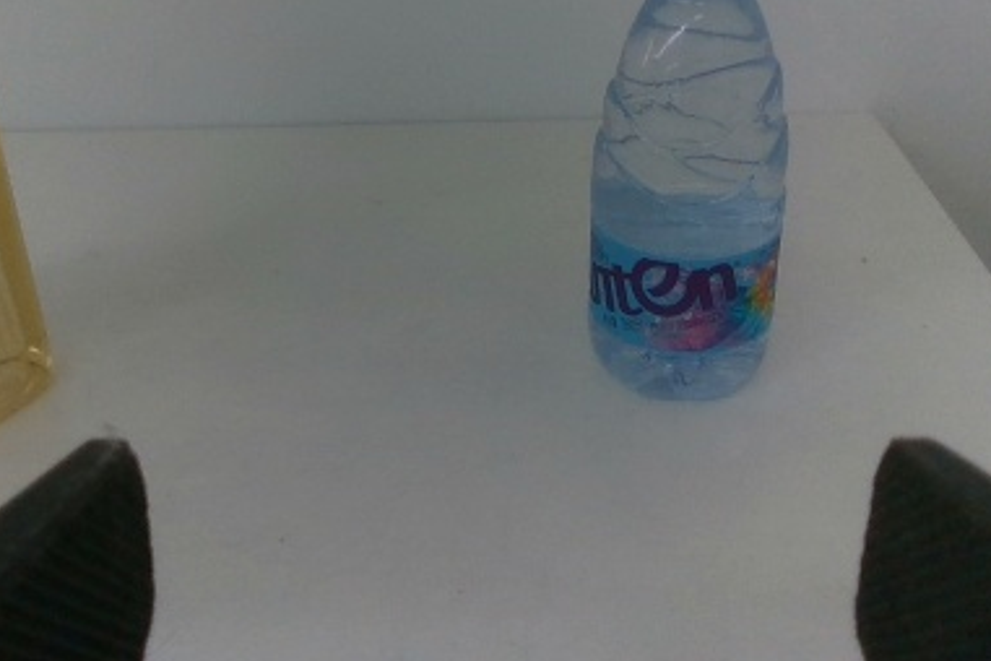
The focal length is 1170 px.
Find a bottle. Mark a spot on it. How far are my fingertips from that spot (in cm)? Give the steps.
Where the fingertips would meet: at (510, 524), depth ~ 11.9 cm
Bottle: at (690, 139), depth ~ 36.5 cm
Forward = object depth - fingertip depth = 36.5 - 11.9 = 24.6 cm
Right of the fingertips ~ 7.0 cm
Down from the fingertips ~ -5.4 cm
Distance = sqrt(forward**2 + right**2 + down**2) = sqrt(24.6**2 + 7.0**2 + (-5.4)**2) = 26.1 cm
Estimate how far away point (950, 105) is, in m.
0.631
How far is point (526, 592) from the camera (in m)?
0.336
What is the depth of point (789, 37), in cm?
61.5
